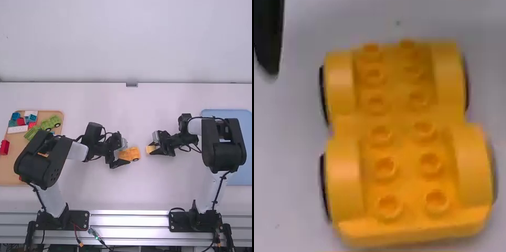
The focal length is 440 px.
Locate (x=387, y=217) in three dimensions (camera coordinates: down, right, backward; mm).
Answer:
(29, 2, -138)

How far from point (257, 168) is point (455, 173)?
0.289ft

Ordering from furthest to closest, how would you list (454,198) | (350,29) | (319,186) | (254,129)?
1. (350,29)
2. (254,129)
3. (319,186)
4. (454,198)

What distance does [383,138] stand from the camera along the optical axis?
0.517 feet

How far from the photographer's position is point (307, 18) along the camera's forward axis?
25.5cm

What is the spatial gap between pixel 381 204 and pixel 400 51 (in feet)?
0.244

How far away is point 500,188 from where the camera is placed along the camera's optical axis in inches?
6.72

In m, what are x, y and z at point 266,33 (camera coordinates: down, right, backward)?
(-0.030, -0.038, -0.150)

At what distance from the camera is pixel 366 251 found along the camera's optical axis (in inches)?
6.11

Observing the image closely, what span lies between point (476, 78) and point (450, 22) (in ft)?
0.147

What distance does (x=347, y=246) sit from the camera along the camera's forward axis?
158mm

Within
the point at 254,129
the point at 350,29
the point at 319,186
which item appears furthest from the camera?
the point at 350,29

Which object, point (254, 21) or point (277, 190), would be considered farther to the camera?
point (277, 190)

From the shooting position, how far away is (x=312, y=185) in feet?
0.585

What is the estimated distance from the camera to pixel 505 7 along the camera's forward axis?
0.249 m

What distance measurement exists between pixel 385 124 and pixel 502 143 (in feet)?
0.178

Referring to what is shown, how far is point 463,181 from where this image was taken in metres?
0.141

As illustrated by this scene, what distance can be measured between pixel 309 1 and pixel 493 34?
0.356ft

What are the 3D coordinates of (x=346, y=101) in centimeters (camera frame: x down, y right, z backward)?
(-0.9, -1.3, -17.4)

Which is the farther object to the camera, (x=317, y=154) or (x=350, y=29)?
(x=350, y=29)

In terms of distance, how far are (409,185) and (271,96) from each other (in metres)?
0.098

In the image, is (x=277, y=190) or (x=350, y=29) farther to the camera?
(x=350, y=29)

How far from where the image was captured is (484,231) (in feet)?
0.520
